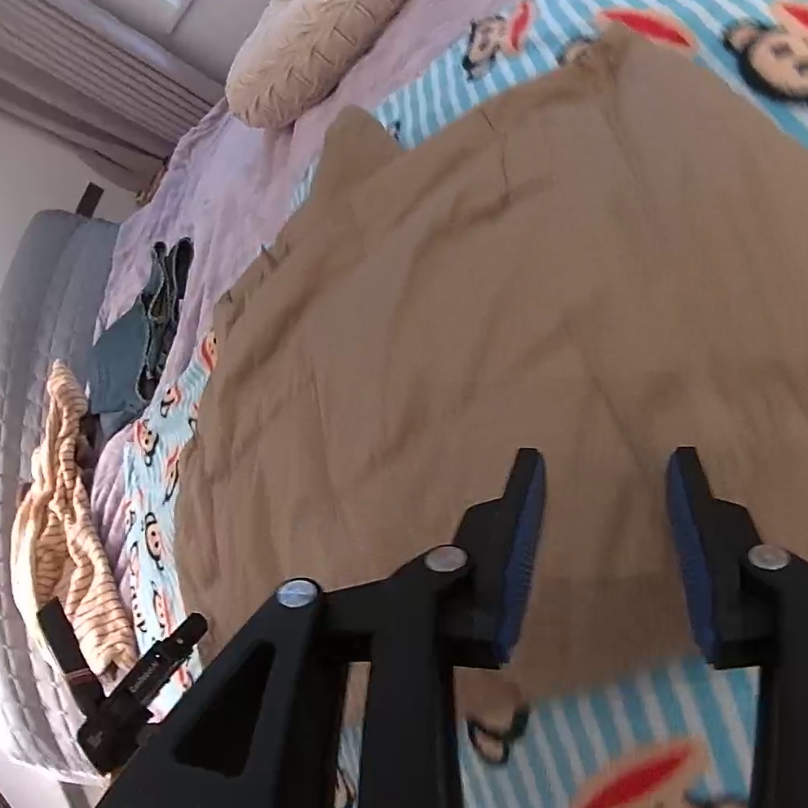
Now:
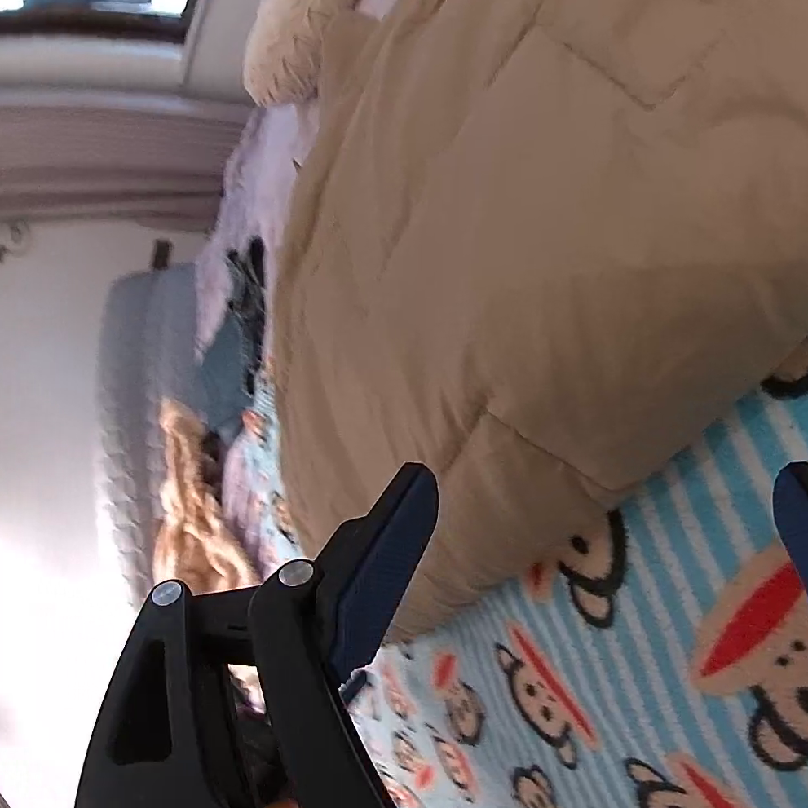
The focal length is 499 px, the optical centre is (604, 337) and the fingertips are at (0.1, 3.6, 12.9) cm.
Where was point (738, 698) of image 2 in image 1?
out of view
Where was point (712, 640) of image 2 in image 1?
[591, 794]
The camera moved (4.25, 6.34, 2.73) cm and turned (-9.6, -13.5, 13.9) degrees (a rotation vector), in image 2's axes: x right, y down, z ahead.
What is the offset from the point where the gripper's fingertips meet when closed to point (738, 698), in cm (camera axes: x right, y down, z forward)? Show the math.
In image 1: out of view, so can't triangulate
Depth by eye ≈ 14.4 cm
Right of the camera ≈ 4.9 cm
Down from the camera ≈ 13.3 cm
Offset = (right, down, depth) − fingertips = (4.9, 13.3, 14.4) − (0.1, 3.6, 12.9) = (4.8, 9.7, 1.5) cm
Would the fingertips close on that exact spot? no
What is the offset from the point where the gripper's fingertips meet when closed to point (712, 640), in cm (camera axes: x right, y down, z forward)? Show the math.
In image 1: (591, 794)
Lens distortion: too large to triangulate
Depth by eye ≈ 15.6 cm
Right of the camera ≈ 4.0 cm
Down from the camera ≈ 11.1 cm
Offset = (right, down, depth) − fingertips = (4.0, 11.1, 15.6) − (0.1, 3.6, 12.9) = (3.9, 7.5, 2.7) cm
Would the fingertips close on that exact spot? no
